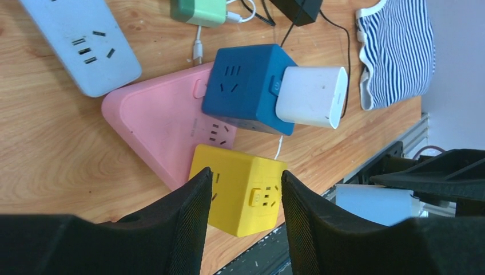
Gripper pointing at the white charger at <310, 100> with under 2 cm of offset from its axis? True or false? Answer: False
Please say distance from gripper finger tip until the pink block at <152, 109>. No need to be exact. Answer: 8 cm
Give the along-axis distance from the fingertip plane to the white charger at <310, 100>. No need to be exact. Answer: 5 cm
Depth to the yellow cube at <246, 174>, please. No need to be exact. Answer: 17 cm
